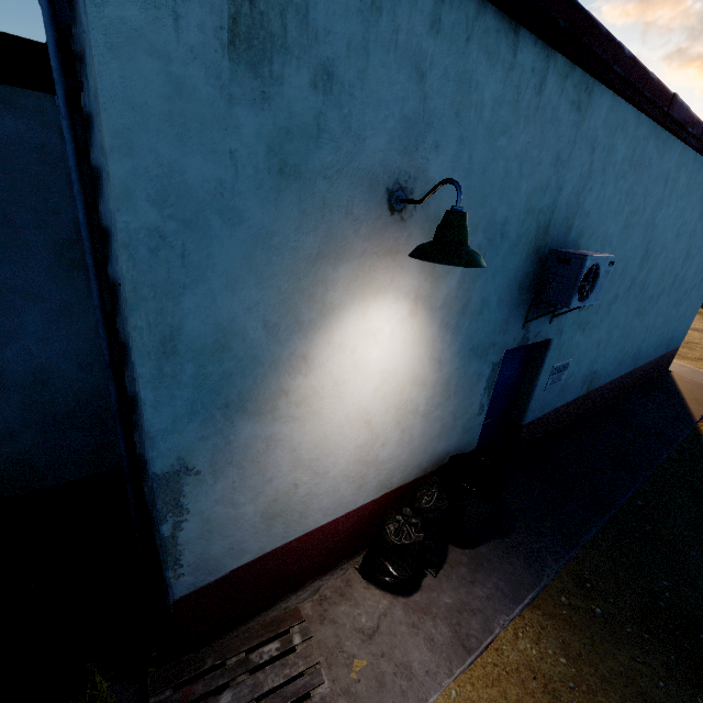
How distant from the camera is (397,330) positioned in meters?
2.85

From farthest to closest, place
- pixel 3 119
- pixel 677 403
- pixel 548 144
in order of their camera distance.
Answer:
pixel 677 403
pixel 548 144
pixel 3 119

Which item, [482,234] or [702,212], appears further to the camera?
[702,212]

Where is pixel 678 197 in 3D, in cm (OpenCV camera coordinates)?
(509, -240, 548)

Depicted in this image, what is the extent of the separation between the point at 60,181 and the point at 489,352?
4042 mm

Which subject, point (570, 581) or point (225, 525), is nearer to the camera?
point (225, 525)

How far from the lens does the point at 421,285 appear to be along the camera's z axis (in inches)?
111

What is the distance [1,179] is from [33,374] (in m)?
1.45

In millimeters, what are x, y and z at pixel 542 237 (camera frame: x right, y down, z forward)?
(1956, -1167, 3607)

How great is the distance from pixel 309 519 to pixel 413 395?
1.45 m

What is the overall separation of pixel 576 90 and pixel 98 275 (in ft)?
13.3

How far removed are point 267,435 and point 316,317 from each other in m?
0.90

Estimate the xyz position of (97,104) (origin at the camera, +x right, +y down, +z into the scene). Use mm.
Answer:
(-1060, -1028, 1466)

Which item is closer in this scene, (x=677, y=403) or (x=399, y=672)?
(x=399, y=672)

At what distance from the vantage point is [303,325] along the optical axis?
7.57 feet

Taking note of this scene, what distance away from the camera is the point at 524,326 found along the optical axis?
13.4 feet

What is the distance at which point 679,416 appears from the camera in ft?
25.6

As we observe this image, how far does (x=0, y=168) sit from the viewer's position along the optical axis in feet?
7.70

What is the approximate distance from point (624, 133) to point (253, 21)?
13.6 ft

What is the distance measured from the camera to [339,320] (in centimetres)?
247

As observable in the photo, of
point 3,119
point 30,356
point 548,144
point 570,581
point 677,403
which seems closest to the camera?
point 3,119

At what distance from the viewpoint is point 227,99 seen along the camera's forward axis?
1601mm

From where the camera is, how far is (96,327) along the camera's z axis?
3.01m
